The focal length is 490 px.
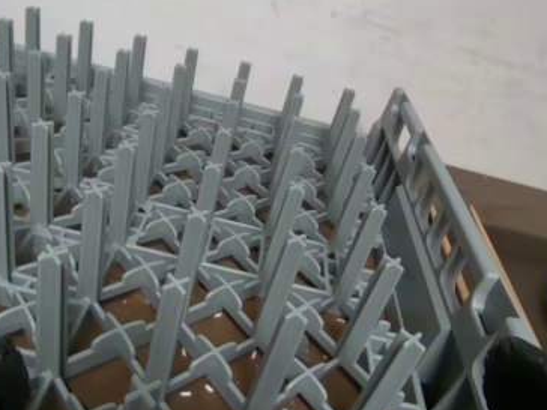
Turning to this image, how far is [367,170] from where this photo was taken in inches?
14.45

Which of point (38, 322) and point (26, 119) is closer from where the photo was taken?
point (38, 322)

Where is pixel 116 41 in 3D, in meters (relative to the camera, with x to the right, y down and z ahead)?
(-0.184, -0.192, 0.557)

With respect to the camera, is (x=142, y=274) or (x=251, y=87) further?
(x=251, y=87)

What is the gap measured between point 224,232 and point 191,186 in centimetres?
6.2

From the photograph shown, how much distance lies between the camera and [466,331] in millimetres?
270

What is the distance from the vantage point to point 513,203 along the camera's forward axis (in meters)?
0.583

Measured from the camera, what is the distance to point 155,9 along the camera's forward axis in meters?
0.540

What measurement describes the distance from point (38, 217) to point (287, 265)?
175 millimetres

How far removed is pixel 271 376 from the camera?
228 millimetres

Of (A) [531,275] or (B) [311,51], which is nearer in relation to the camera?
(A) [531,275]

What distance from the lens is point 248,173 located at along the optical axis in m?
0.442

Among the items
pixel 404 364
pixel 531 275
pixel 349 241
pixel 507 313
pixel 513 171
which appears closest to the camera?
pixel 404 364

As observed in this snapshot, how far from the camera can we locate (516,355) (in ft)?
0.292

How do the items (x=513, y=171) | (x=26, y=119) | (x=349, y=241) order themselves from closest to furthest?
(x=349, y=241), (x=26, y=119), (x=513, y=171)

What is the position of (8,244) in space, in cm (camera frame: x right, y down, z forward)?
(-15.1, 2.2, 26.9)

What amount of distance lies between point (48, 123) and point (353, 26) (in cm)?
37.6

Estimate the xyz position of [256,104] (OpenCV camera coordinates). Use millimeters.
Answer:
(-22, -124, 597)

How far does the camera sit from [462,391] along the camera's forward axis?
0.261 metres

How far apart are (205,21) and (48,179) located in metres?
0.312

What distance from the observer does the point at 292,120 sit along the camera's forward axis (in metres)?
0.488

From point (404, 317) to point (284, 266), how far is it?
123mm

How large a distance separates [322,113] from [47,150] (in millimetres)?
372
